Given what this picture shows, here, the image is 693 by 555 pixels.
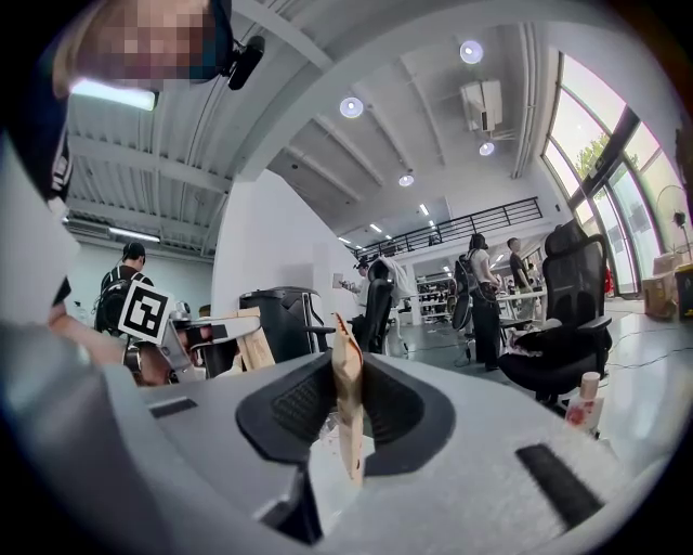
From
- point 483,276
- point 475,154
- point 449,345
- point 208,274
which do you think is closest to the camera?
point 483,276

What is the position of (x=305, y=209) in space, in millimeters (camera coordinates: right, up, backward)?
(-934, 1433, -3469)

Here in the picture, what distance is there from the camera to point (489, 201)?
160.55 inches

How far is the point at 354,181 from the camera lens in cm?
619.1

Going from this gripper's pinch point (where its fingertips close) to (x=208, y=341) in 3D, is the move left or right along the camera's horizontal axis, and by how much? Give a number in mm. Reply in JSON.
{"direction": "left", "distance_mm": 175}

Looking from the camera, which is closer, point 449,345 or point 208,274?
point 449,345

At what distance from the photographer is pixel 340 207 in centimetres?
736.0

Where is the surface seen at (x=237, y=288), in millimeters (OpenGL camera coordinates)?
(-1042, -147, -1375)

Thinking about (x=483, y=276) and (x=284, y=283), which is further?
(x=284, y=283)

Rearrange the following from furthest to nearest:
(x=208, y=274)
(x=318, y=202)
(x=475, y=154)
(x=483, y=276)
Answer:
(x=318, y=202)
(x=475, y=154)
(x=208, y=274)
(x=483, y=276)

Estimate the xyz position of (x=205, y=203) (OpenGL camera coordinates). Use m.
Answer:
(-2.353, 1.162, -2.064)

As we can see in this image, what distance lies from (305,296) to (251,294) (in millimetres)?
478

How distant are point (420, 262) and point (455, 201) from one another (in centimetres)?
259.8

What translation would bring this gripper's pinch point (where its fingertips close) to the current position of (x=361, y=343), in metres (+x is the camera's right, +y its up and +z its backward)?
(0.091, -0.376, -0.849)

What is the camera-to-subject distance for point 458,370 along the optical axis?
147.5 cm

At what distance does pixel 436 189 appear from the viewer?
16.909 ft

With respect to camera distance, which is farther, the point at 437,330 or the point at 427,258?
the point at 427,258

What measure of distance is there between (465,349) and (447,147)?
5.833 metres

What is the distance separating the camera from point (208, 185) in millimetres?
1567

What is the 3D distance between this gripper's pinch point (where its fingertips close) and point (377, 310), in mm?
939

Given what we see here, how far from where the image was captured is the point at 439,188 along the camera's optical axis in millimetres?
5095

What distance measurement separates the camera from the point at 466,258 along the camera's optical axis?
5.535ft

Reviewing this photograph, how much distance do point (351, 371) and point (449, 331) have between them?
4.501 m

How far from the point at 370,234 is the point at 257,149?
277.61 inches

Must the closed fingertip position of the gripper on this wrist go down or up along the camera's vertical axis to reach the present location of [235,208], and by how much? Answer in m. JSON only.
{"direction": "up", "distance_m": 0.732}

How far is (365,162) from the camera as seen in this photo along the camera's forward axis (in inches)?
203.50

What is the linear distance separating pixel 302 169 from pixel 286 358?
19.524ft
